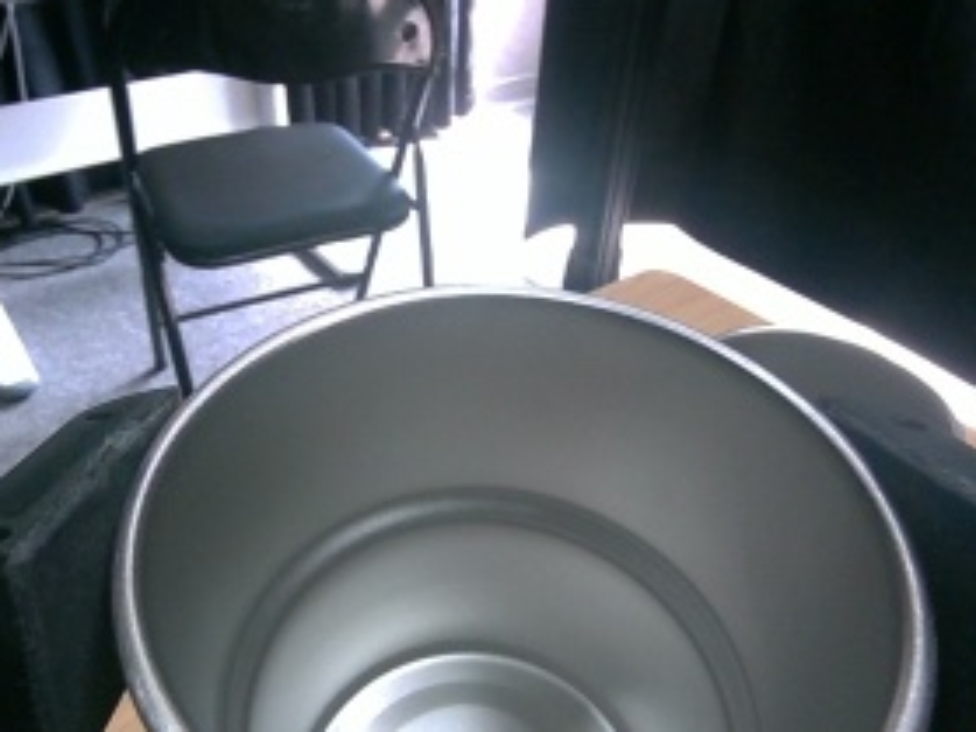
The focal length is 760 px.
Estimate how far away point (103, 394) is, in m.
1.47
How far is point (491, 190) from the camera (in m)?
2.18
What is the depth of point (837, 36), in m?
1.22
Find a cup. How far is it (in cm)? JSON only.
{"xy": [519, 569], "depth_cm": 11.0}
